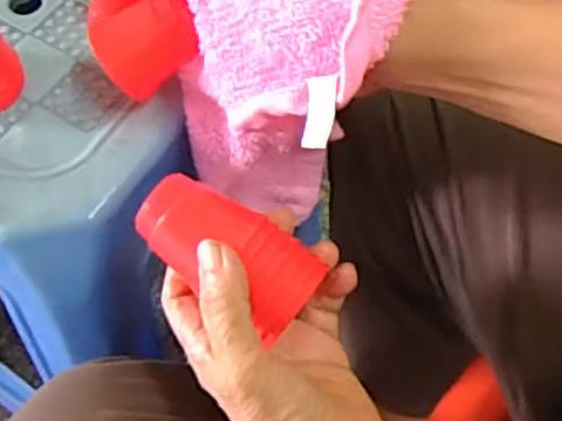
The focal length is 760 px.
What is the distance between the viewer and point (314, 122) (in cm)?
35.0

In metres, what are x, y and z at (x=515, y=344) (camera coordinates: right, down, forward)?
(0.126, 0.072, 0.417)

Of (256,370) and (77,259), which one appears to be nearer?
(256,370)

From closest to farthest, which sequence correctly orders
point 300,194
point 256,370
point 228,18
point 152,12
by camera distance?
point 256,370 < point 228,18 < point 152,12 < point 300,194

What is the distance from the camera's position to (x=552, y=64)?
31.7 cm

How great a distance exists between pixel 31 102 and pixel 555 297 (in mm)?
314

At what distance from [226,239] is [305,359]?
0.254ft

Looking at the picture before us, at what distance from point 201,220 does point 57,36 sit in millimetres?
188

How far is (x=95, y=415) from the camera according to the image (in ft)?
1.19

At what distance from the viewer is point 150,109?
17.15 inches

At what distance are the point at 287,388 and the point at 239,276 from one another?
52 millimetres

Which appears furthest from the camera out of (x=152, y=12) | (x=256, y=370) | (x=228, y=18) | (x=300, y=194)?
(x=300, y=194)

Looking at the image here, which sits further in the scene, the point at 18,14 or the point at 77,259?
the point at 18,14

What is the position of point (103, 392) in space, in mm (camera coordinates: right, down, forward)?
(-88, 90, 375)

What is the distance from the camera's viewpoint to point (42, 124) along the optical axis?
0.43 metres

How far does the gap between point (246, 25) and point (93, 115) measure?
0.428ft

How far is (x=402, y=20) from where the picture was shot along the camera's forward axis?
0.32m

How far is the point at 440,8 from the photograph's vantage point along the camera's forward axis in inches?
12.82

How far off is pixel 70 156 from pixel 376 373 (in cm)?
28.7

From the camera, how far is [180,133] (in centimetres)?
44.1

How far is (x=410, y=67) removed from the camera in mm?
339

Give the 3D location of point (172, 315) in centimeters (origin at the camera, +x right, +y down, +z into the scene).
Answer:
(-5.4, 5.2, 38.0)

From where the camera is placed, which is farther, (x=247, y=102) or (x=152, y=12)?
(x=152, y=12)
